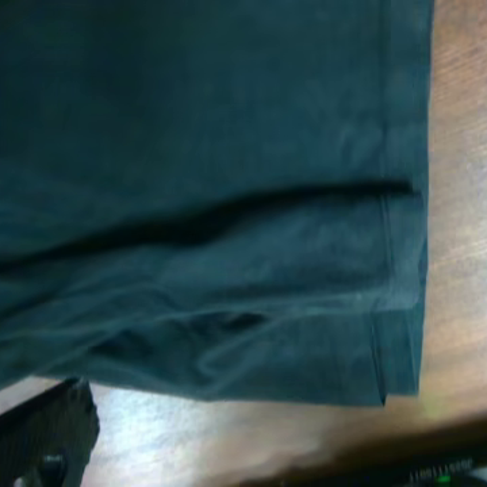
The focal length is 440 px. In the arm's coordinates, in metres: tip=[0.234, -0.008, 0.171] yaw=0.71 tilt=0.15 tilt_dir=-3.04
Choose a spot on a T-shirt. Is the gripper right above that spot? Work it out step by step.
T-shirt: pixel (149, 157)
Where the gripper would land: (339, 200)
Gap right in the image ≈ -0.119 m
Gap up in the image ≈ 0.023 m
Image right, in the arm's axes = (cos(yaw), sin(yaw)) = (cos(0.71), sin(0.71)) = (0.758, 0.652)
Image up, in the arm's axes = (-sin(yaw), cos(yaw)) = (-0.652, 0.758)
Move = gap right × image right + gap up × image up = -0.119 × (0.758, 0.652) + 0.023 × (-0.652, 0.758) = (-0.105, -0.060) m
New position = tip + move = (0.234, -0.008) + (-0.105, -0.060) = (0.129, -0.068) m
Length of the move = √((-0.105)² + (-0.060)²) = 0.121 m
Lined up (within 0.02 m)? 0.121 ≥ 0.02, so no
